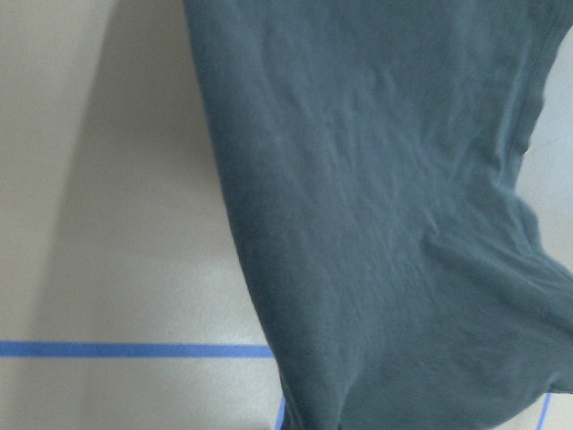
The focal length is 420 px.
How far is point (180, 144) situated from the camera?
0.877 ft

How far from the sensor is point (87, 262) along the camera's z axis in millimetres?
258

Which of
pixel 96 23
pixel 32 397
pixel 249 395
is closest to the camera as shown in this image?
pixel 96 23

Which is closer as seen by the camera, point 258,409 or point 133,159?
point 133,159

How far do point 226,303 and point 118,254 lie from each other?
8.4 cm

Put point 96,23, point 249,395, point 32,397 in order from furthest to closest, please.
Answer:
point 249,395, point 32,397, point 96,23

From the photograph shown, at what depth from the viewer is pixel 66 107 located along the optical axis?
23.7 cm

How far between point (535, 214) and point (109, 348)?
0.42 meters

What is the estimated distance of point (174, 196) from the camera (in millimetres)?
273

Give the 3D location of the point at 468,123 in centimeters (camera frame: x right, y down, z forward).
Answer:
(15.7, -8.2, 36.1)

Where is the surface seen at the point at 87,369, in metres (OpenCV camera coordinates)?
(-0.130, 0.099, 0.271)

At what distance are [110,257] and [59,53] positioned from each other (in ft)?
0.40

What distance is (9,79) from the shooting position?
223 mm

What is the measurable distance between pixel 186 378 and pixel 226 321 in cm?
5.0

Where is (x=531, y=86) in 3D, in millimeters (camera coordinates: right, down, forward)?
(236, -127, 401)

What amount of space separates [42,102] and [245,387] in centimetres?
24.2

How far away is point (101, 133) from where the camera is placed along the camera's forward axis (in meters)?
0.25

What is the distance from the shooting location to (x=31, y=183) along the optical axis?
237 millimetres

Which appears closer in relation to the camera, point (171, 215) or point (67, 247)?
point (67, 247)

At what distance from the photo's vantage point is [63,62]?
0.23 meters

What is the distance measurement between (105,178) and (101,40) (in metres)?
0.08

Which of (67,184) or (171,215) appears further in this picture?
(171,215)

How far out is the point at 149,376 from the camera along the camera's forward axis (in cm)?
29.0
